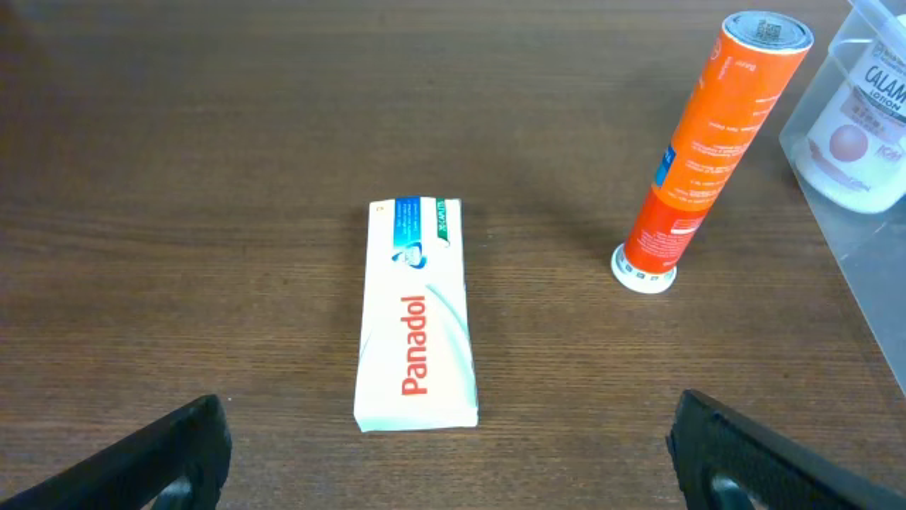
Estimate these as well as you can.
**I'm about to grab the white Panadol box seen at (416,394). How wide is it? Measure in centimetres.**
4.8 centimetres

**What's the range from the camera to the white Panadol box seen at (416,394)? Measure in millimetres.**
191 millimetres

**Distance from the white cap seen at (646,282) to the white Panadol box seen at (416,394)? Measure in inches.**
5.5 inches

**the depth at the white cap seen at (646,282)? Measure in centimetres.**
24.9 centimetres

